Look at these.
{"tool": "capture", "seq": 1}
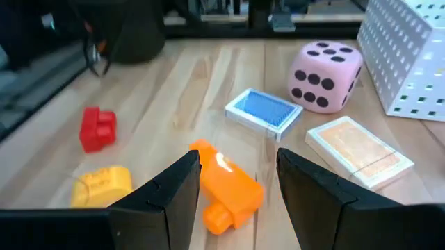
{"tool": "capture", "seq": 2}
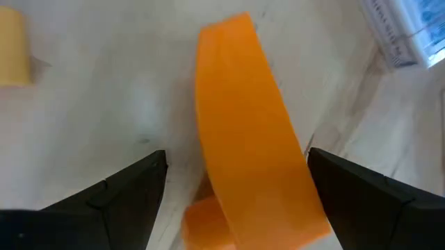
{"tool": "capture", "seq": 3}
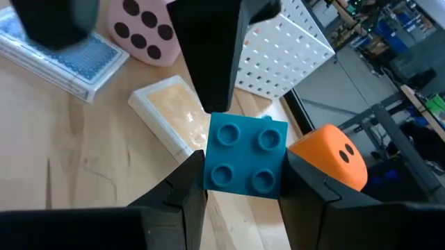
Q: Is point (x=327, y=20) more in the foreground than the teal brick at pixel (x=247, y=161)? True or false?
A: False
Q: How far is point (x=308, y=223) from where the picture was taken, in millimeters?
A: 70 mm
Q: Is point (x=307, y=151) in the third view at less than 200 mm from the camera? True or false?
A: False
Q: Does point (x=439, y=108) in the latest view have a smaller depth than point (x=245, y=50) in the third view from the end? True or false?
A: False
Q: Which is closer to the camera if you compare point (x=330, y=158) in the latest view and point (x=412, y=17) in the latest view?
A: Point (x=330, y=158) in the latest view
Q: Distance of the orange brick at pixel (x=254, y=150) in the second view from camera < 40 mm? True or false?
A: False
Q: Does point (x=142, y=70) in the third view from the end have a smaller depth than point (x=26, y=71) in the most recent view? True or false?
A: False
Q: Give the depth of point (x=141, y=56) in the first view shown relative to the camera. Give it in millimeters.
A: 471 mm
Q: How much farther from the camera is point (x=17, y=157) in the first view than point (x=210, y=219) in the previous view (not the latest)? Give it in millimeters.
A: 208 mm
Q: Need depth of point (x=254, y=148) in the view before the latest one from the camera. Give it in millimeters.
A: 85 mm
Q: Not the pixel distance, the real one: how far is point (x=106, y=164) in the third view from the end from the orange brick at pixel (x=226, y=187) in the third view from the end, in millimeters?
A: 166 mm
